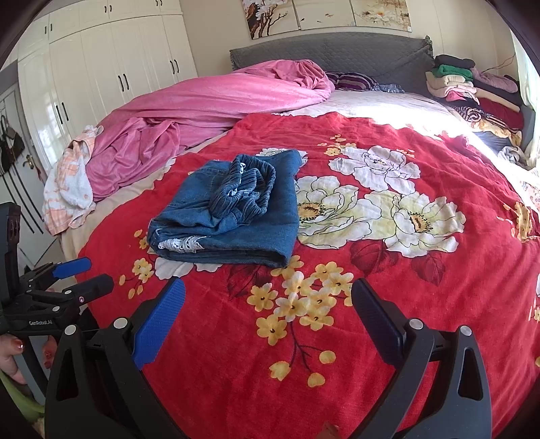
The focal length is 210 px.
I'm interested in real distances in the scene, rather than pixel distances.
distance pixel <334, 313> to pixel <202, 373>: 126 mm
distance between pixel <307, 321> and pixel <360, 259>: 81 mm
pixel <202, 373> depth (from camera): 138 mm
